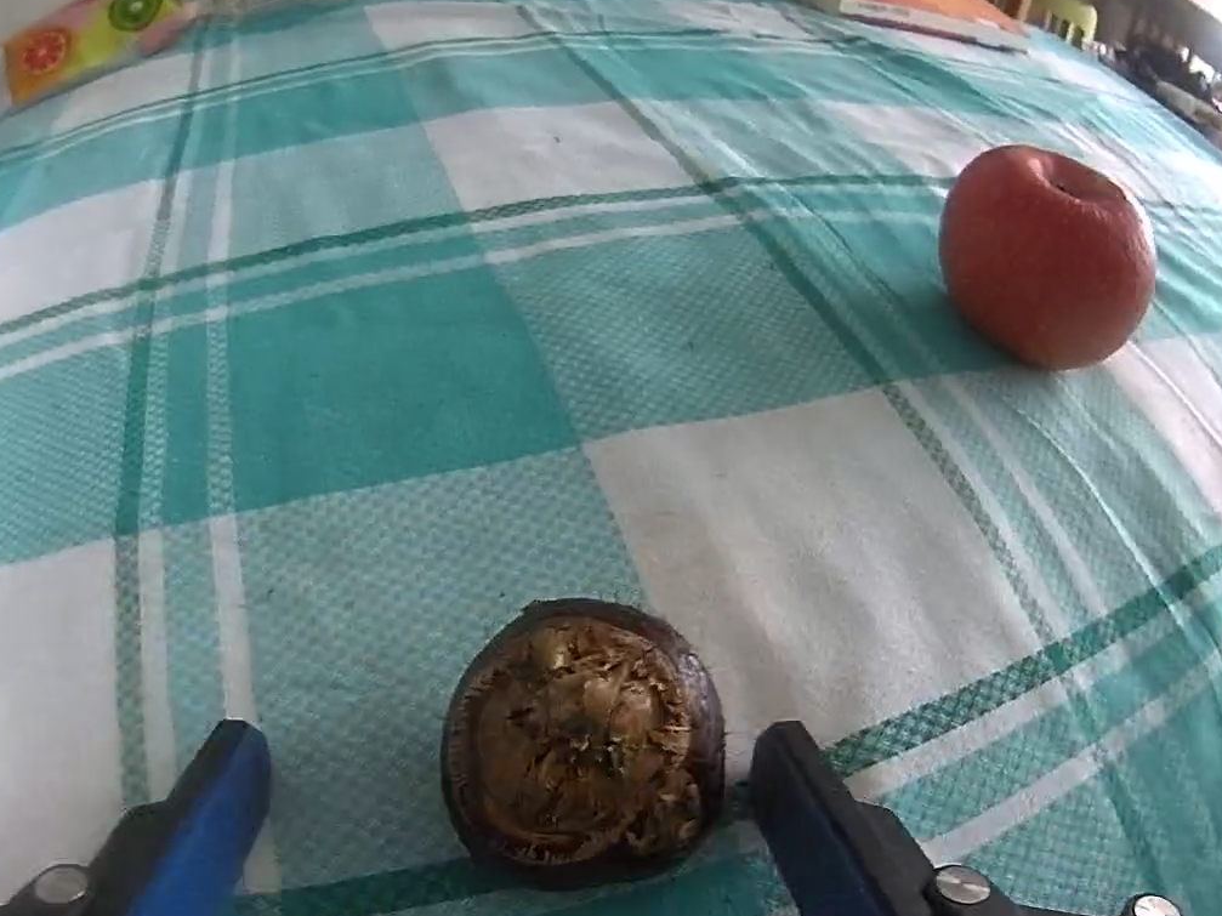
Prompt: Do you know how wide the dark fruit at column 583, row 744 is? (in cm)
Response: 4.0 cm

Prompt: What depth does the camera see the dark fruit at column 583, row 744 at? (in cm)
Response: 9.5 cm

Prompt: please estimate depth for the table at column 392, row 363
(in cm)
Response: 17.2 cm

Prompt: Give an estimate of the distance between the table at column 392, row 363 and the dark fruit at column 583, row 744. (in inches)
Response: 4.3 in

